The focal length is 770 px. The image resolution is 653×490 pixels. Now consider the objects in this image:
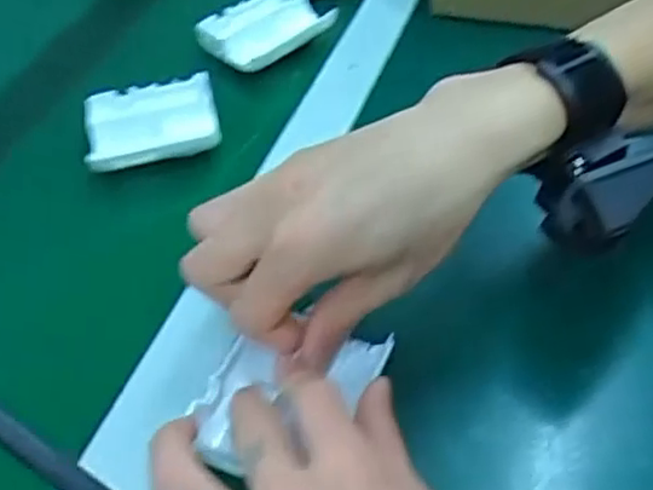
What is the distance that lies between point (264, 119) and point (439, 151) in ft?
0.755

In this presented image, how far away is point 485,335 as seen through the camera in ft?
1.323

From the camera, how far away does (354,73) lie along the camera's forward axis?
535 mm

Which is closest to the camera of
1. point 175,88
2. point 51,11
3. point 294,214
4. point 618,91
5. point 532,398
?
point 294,214

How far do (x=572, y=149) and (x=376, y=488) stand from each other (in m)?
0.168

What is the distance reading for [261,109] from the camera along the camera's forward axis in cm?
52.0

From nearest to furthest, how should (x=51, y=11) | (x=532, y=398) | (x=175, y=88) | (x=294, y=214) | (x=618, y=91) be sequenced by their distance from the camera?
(x=294, y=214) → (x=618, y=91) → (x=532, y=398) → (x=175, y=88) → (x=51, y=11)

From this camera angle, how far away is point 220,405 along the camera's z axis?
1.106 feet

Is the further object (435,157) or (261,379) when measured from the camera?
(261,379)

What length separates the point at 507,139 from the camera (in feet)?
1.004

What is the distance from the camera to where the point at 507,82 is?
0.328 m

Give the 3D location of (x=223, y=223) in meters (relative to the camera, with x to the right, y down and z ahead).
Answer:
(-0.043, -0.009, 0.323)

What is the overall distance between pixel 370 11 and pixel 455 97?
0.273 meters

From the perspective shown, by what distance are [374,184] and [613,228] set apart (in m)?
0.107

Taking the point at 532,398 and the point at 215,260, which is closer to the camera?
the point at 215,260

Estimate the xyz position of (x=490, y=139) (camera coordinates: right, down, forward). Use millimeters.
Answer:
(65, -42, 305)

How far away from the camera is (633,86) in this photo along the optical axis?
0.344 meters

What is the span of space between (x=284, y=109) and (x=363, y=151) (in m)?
0.217

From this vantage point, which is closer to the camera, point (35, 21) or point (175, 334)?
point (175, 334)

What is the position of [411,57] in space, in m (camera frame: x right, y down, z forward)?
(0.061, -0.135, 0.551)

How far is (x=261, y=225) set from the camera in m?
0.313

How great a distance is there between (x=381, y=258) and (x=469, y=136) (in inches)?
2.36

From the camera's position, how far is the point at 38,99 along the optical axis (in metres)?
0.611
